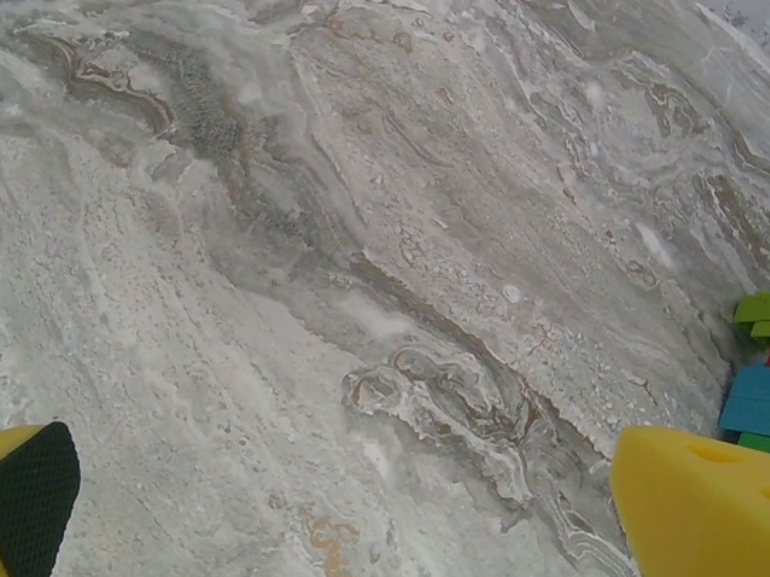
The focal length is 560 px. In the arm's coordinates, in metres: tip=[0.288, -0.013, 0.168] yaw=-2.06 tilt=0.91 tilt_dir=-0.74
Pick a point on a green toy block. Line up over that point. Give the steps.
Green toy block: pixel (753, 309)
Spot straight below the gripper: (225, 479)
Gap right in the image ~ 0.306 m
Gap up in the image ~ 0.097 m
Image right, in the arm's axes = (cos(yaw), sin(yaw)) = (cos(-2.06), sin(-2.06)) = (-0.470, -0.883)
Image up, in the arm's axes = (-sin(yaw), cos(yaw)) = (0.883, -0.470)
Move = gap right * image right + gap up * image up = 0.306 * (-0.470, -0.883) + 0.097 * (0.883, -0.470) = (-0.058, -0.316) m
New position = tip + move = (0.288, -0.013) + (-0.058, -0.316) = (0.230, -0.329) m
Distance to move = sqrt((-0.058)**2 + (-0.316)**2) = 0.321 m
Lined up before the move (within 0.02 m)? 0.321 >= 0.02, so no
